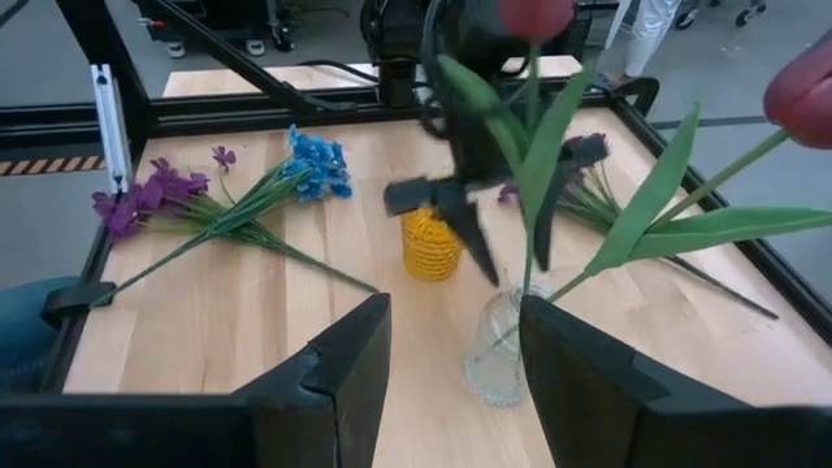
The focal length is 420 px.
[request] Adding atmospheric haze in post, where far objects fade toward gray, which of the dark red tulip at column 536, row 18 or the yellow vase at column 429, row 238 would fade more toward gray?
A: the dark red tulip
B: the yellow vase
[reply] B
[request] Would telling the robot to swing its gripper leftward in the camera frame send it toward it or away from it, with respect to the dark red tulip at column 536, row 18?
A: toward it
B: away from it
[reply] B
